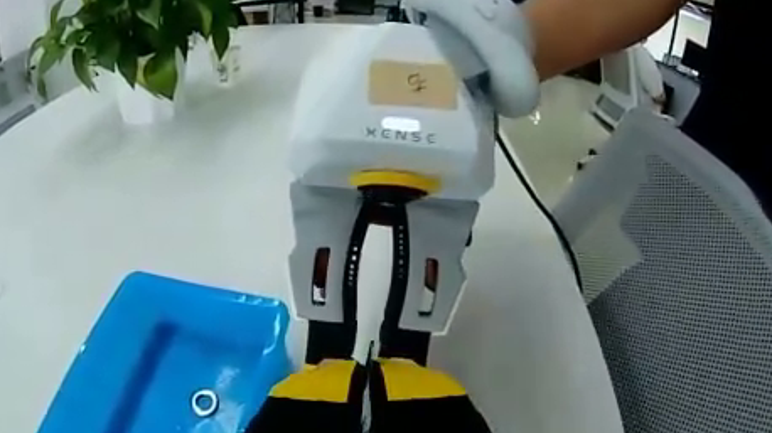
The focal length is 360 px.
Longest side of the pale yellow label — how long? Tell me briefly.
Answer: 2.4 cm end to end.
Tell me how far it is between the washer near (206, 401) and the pale yellow label near (396, 81). Tell me briefly.
Answer: roughly 21.6 cm
